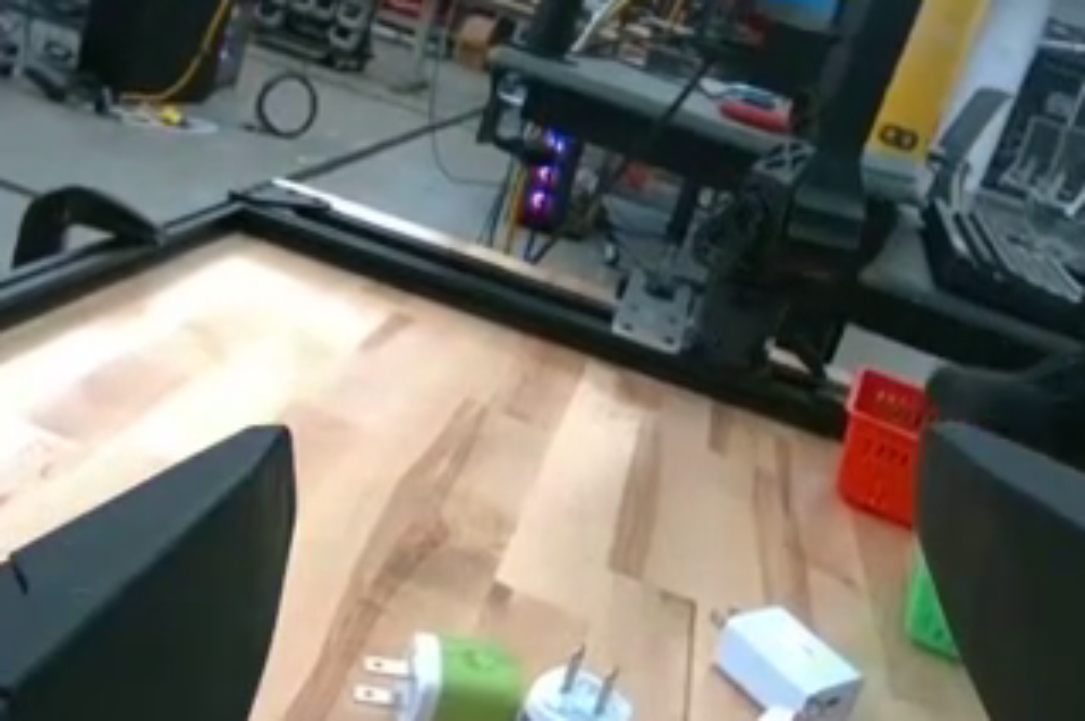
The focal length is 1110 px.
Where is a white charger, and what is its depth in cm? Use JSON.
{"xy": [794, 675], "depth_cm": 41.8}
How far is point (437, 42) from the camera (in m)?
4.776
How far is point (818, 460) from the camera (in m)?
0.702
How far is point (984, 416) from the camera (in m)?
0.496
